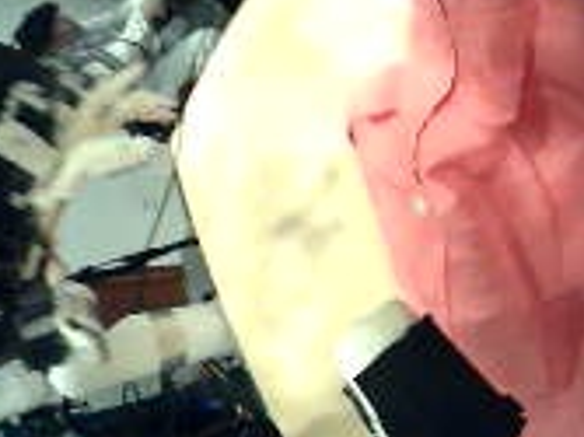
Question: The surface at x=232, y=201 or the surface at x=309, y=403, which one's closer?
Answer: the surface at x=309, y=403

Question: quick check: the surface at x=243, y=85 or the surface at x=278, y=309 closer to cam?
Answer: the surface at x=278, y=309

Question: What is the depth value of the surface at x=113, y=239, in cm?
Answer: 154.7 centimetres

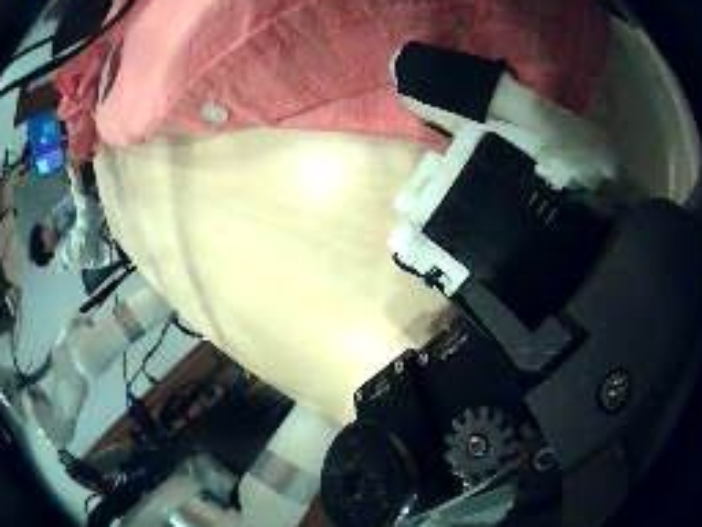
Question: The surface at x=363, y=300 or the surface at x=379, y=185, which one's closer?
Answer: the surface at x=379, y=185

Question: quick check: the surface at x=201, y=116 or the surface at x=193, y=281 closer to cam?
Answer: the surface at x=201, y=116

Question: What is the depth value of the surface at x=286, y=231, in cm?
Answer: 10.4 centimetres

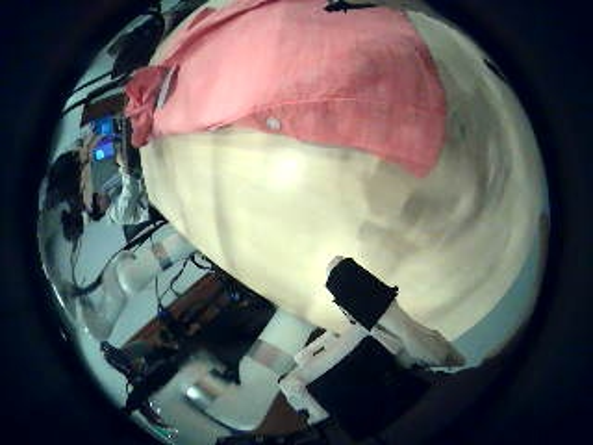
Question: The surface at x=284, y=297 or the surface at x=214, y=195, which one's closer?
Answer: the surface at x=214, y=195

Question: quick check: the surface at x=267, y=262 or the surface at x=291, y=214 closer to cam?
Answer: the surface at x=291, y=214

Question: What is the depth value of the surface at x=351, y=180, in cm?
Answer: 11.1 centimetres

